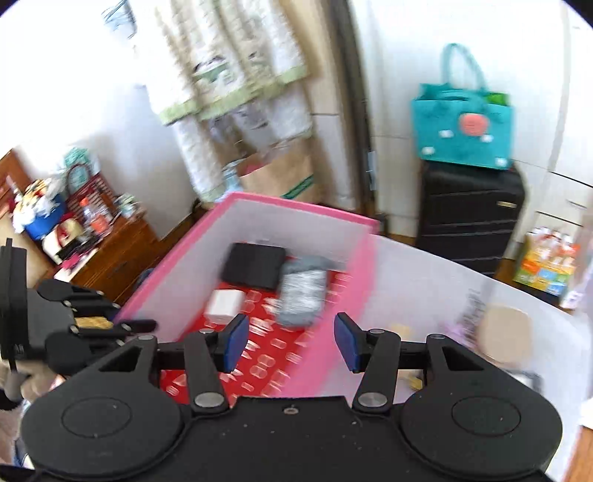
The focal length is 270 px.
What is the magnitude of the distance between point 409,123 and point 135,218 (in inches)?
41.95

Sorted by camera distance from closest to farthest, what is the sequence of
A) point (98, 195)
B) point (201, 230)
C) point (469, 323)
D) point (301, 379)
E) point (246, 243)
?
1. point (301, 379)
2. point (469, 323)
3. point (201, 230)
4. point (246, 243)
5. point (98, 195)

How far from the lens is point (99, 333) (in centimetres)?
21.9

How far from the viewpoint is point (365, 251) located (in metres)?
0.259

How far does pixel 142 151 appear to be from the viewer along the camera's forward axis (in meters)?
1.201

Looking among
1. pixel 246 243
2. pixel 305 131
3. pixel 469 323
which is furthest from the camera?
pixel 305 131

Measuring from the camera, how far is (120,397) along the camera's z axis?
0.167 ft

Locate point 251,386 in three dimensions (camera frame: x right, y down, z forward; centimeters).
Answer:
(-4.2, 13.8, 27.3)

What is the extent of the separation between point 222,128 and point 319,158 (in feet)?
1.788

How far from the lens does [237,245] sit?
401mm

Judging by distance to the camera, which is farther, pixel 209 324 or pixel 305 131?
pixel 305 131

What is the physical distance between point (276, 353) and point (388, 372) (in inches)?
9.71

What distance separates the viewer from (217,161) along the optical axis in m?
0.922

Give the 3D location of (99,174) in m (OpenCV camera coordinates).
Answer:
(-0.845, -0.372, 0.972)

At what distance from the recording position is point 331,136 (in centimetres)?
113.8

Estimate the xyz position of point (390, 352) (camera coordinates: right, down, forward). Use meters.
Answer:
(0.032, 0.030, 0.079)

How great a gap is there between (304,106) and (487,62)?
76.0cm

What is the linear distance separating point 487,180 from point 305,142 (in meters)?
0.769

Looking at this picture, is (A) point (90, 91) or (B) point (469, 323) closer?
(B) point (469, 323)

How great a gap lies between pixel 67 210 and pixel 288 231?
1079 mm

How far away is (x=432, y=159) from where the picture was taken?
69.9 cm

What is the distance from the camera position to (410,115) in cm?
78.4

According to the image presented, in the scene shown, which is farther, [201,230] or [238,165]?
[238,165]
